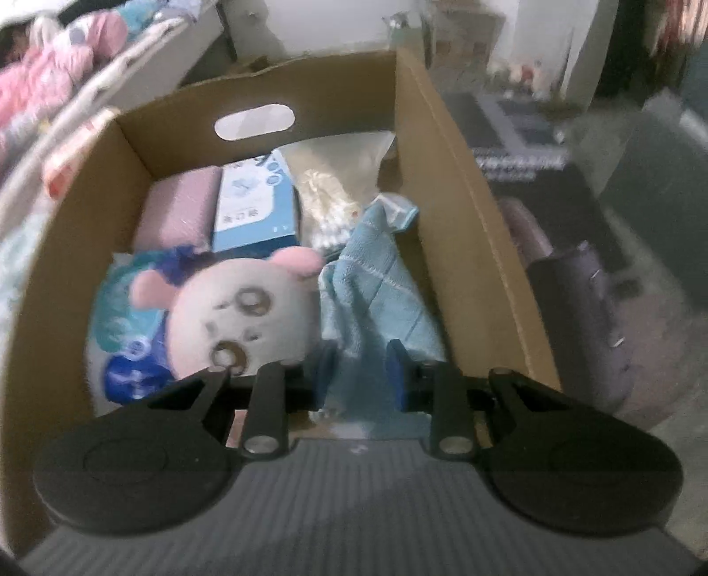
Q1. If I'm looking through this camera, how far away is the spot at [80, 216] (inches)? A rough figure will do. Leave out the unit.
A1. 8

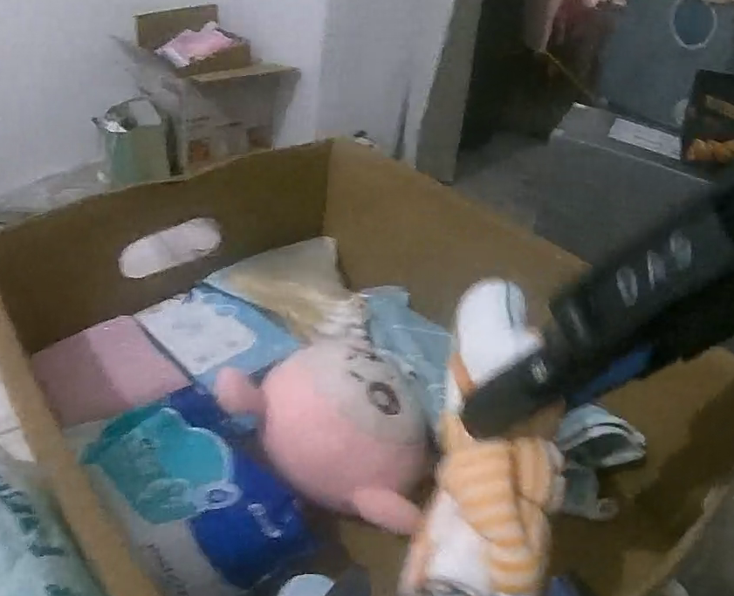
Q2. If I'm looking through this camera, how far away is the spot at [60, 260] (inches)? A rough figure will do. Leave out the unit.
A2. 15

